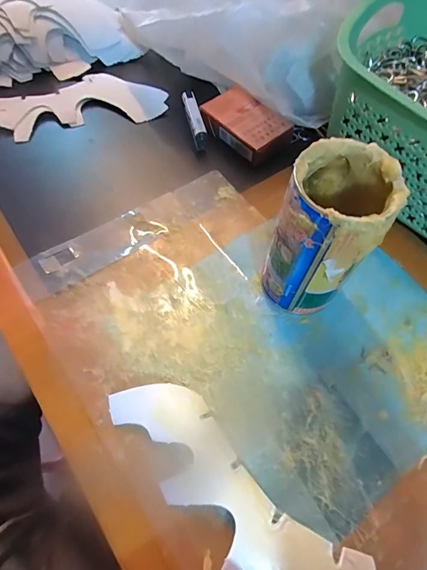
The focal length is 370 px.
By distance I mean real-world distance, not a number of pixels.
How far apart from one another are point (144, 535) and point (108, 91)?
1.434 ft

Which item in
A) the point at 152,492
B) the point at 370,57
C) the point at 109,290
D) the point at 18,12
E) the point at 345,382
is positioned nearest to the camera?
the point at 152,492

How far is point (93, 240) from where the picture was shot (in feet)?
1.11

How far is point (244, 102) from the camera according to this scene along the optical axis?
0.40 m

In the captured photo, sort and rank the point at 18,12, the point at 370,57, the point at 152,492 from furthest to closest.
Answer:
the point at 18,12, the point at 370,57, the point at 152,492

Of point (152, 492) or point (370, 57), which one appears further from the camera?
point (370, 57)

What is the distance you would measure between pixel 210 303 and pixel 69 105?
0.29 metres

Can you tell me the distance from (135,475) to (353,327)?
0.652 ft

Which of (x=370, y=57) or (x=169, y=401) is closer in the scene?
(x=169, y=401)

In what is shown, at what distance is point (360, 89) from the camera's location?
29.8cm

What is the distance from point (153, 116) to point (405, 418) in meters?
0.39

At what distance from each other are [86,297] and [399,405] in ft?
0.84

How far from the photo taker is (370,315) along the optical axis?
1.012 feet

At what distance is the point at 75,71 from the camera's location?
1.511ft

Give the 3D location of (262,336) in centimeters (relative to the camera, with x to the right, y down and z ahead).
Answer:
(3.9, 4.1, 29.4)

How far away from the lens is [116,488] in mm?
241

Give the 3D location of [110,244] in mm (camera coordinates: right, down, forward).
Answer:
(-94, -37, 336)

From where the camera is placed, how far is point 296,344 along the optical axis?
0.961ft

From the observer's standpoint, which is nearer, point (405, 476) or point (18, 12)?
point (405, 476)

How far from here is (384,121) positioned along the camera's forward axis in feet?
0.97

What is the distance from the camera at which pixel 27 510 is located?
0.38 m

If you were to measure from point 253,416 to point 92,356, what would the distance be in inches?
5.08

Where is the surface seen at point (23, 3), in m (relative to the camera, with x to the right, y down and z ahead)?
(-0.222, -0.329, 0.431)
